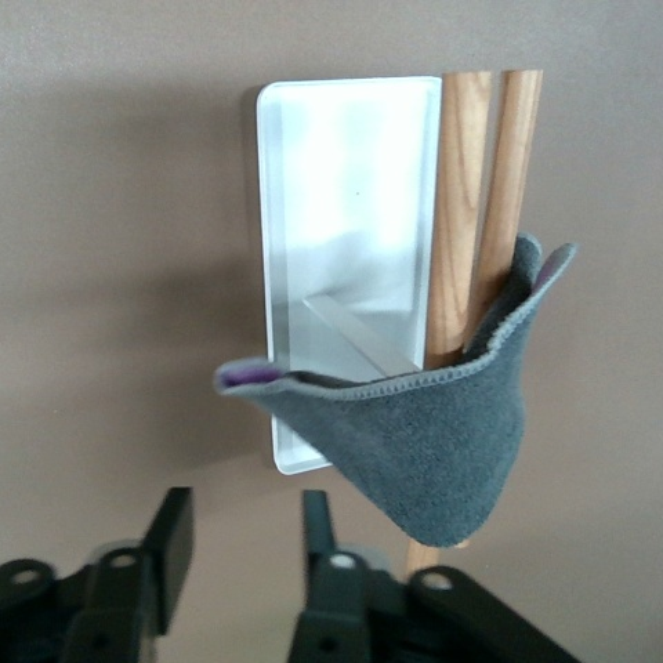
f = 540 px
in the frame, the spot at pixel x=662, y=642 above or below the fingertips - below
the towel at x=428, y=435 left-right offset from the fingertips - 69 millimeters right
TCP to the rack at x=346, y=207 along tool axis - 153 millimeters
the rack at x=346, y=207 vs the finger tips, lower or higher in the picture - higher
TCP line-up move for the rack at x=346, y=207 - 47 millimeters right, then 123 millimeters up
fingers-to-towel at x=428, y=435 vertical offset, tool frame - 19 millimeters up
